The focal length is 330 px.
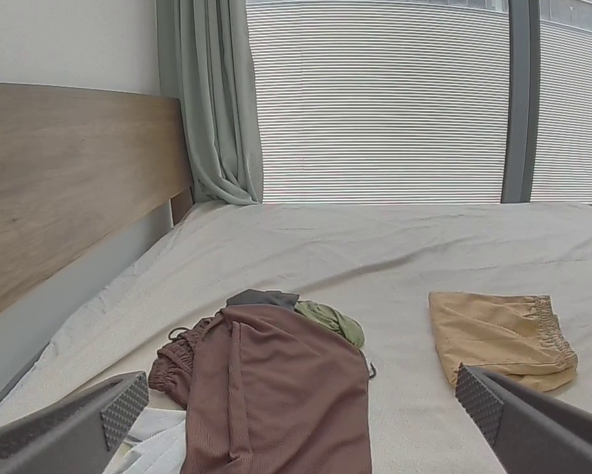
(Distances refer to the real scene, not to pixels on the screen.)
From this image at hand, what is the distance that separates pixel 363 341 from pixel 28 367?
2.117ft

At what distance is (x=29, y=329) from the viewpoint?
0.546 m

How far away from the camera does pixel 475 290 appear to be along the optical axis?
2.381 ft

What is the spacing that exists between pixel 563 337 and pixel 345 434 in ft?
1.359

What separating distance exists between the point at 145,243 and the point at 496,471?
1.141 m

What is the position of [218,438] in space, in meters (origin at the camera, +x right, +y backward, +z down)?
(-0.090, -0.356, 0.237)

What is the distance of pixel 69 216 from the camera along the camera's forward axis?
66.5 centimetres

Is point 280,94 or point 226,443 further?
point 280,94

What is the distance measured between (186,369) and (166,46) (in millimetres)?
1267

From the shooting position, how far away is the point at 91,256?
0.797 meters

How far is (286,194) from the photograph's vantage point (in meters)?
1.593

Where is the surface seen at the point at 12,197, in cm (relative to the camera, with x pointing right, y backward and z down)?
(-52.2, -49.8, -6.3)

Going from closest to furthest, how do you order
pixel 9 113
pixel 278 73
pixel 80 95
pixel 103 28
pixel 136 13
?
pixel 9 113, pixel 80 95, pixel 103 28, pixel 136 13, pixel 278 73

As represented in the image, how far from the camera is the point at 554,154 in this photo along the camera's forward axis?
4.641ft

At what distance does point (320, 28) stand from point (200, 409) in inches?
59.28

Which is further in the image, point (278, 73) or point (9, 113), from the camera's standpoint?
point (278, 73)

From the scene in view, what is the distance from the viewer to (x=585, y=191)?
145.7 cm

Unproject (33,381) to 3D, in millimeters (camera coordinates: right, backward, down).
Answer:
(-426, -439, 245)

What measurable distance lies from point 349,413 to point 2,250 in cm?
62.4

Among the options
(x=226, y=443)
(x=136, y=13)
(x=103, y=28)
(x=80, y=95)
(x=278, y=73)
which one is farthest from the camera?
(x=278, y=73)

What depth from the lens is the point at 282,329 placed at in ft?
1.768

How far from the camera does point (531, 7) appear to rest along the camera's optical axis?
1.160 m

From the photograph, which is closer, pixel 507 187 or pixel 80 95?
pixel 80 95
